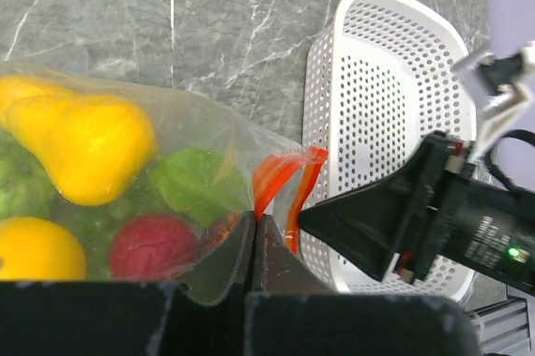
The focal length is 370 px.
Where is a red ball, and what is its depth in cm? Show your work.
Pixel: (154, 248)
Edges: (112, 247), (196, 247)
Size in pixels = 196 − 112 = 84 px
Real size ≈ 5.8 cm
Depth = focal length × real size ÷ size in pixels = 370 × 5.8 ÷ 84 = 25.5 cm
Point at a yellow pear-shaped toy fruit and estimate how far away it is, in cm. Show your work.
Pixel: (91, 140)
Edges: (54, 94), (129, 185)
Size in pixels = √((129 − 54)² + (185 − 94)²) = 118 px
Real size ≈ 8.1 cm
Depth = focal length × real size ÷ size in pixels = 370 × 8.1 ÷ 118 = 25.4 cm
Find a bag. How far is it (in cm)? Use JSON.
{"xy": [110, 180], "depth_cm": 24.2}
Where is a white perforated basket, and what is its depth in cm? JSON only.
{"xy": [381, 84], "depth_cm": 50.5}
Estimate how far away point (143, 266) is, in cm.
24.6
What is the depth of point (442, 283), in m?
0.451
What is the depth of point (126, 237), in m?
0.255
